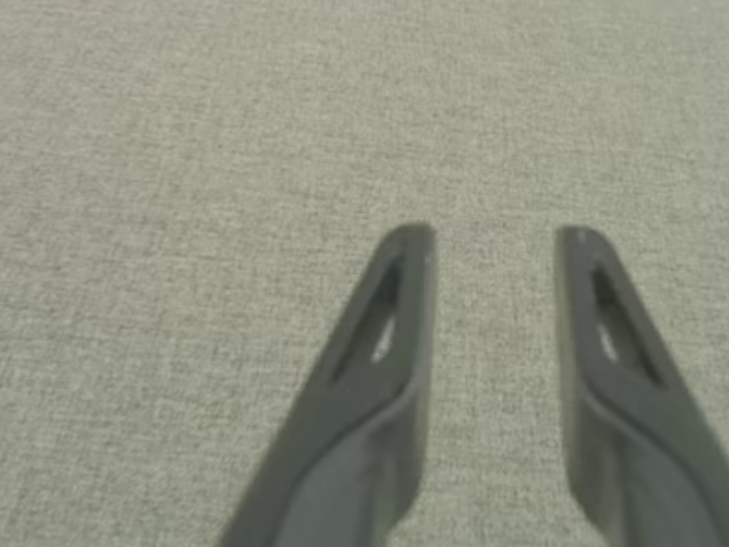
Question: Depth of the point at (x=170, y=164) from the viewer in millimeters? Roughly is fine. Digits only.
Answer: 265

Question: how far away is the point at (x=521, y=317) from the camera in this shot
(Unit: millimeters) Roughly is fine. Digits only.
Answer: 229

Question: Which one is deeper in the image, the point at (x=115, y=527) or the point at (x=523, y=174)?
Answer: point at (x=523, y=174)

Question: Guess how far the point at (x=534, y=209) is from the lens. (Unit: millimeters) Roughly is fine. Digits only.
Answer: 260

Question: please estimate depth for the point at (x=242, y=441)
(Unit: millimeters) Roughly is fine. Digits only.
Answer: 202

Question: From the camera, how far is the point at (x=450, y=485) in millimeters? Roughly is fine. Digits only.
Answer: 197

